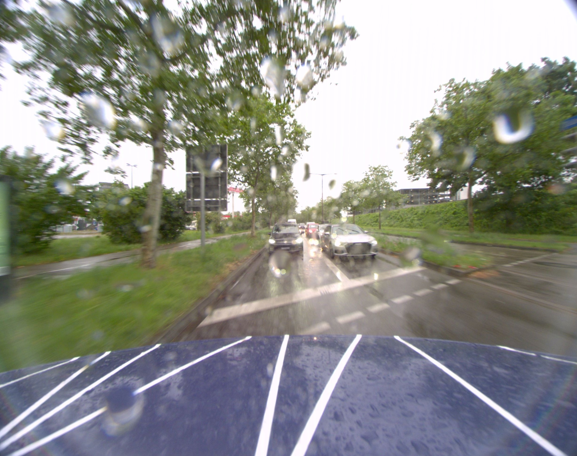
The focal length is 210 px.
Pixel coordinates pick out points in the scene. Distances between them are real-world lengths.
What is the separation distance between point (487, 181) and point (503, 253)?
1541cm

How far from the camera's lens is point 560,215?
21.7m

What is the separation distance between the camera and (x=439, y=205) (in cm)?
4657

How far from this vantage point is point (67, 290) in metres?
4.23

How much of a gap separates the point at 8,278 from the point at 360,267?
891 centimetres

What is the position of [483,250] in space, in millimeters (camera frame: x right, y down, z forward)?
(11597, 1319, 12810)

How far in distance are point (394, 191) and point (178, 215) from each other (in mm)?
32010

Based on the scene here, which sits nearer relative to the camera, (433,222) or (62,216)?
(62,216)

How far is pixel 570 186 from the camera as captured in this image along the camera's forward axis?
21.7 meters

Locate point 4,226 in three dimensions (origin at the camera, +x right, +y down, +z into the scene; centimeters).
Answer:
(-521, -3, 389)

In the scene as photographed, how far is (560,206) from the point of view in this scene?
2082 cm

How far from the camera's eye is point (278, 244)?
34.4ft

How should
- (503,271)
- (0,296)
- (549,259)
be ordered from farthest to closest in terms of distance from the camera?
(549,259), (503,271), (0,296)

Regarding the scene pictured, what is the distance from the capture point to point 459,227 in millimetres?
32530

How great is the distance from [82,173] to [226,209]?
7986mm

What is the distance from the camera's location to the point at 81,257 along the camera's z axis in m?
9.78

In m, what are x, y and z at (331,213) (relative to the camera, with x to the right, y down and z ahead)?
(15.95, -5.30, 80.00)

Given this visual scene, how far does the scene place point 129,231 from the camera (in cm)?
1454

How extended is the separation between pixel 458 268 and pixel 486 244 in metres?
11.6

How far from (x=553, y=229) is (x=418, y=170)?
45.0 ft

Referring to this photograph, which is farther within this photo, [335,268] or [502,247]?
[502,247]

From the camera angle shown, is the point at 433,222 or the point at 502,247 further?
the point at 433,222

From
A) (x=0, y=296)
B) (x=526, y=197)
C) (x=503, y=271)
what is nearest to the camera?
(x=0, y=296)
